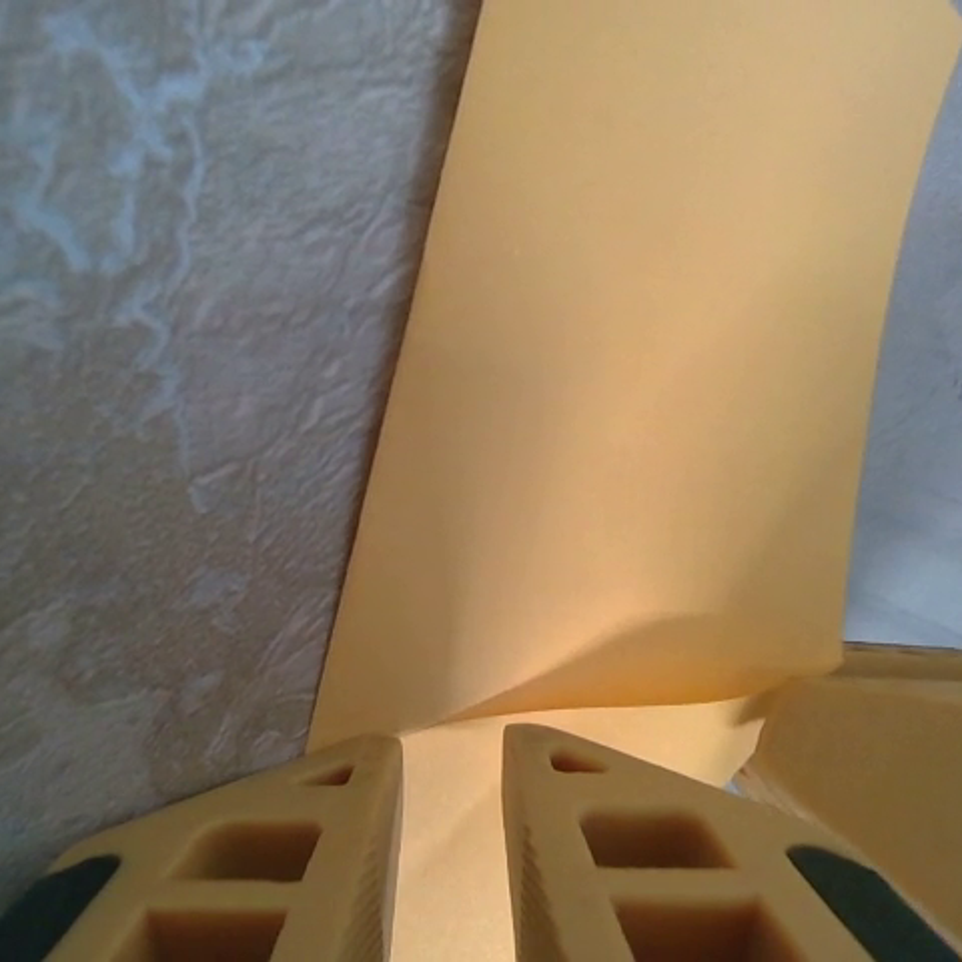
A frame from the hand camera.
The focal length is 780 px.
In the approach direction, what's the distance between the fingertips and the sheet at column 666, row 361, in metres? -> 0.026 metres.
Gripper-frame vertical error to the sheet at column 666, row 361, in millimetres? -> Up: 41 millimetres.
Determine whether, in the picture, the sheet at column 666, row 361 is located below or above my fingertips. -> Above.
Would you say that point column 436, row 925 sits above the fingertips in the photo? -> No.
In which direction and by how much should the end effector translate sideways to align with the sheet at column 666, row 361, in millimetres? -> Right: 28 millimetres.
